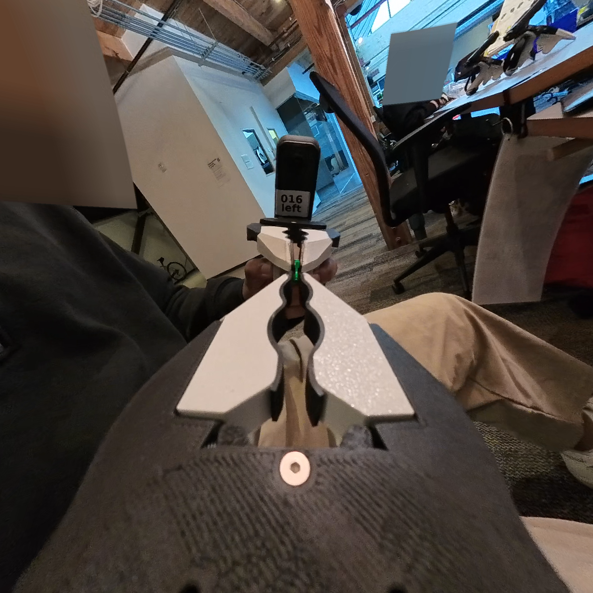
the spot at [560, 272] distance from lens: 0.845 meters.
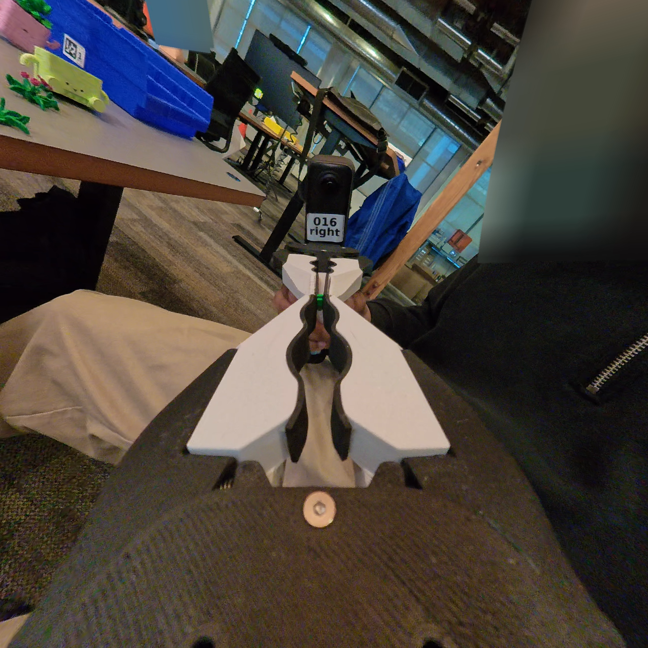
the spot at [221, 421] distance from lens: 0.071 meters.
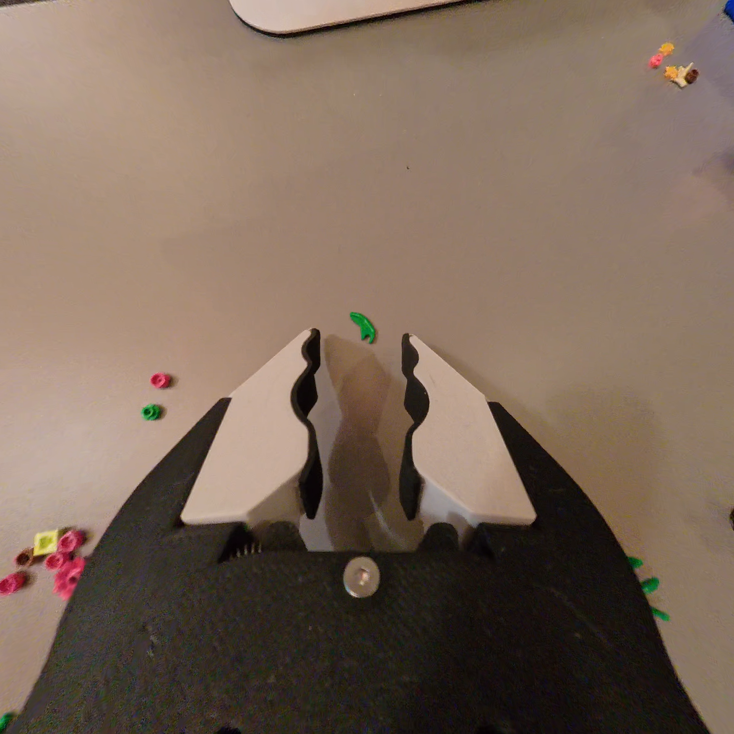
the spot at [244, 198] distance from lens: 0.173 meters.
